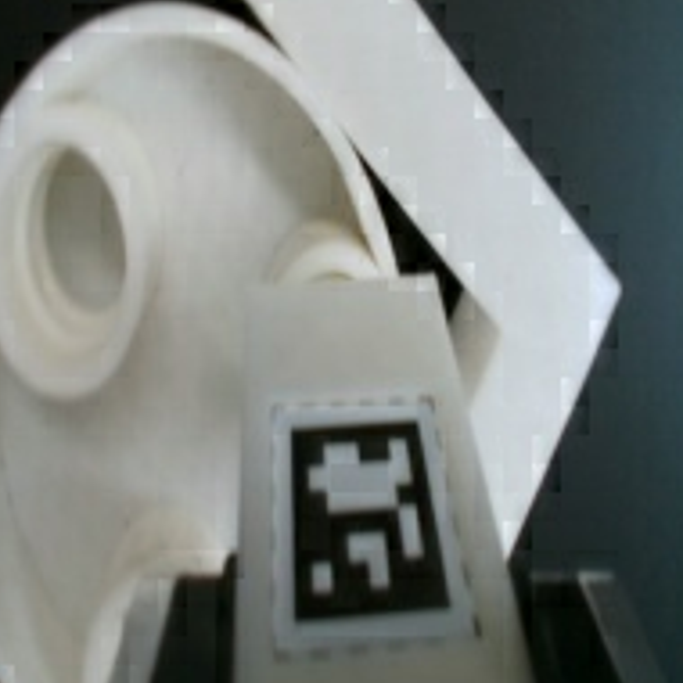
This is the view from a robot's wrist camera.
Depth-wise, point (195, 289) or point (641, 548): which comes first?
Point (195, 289).
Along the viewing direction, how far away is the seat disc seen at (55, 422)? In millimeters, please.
147 mm.
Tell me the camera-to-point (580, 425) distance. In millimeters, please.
165 mm.
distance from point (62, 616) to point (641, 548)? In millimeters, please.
165 mm.
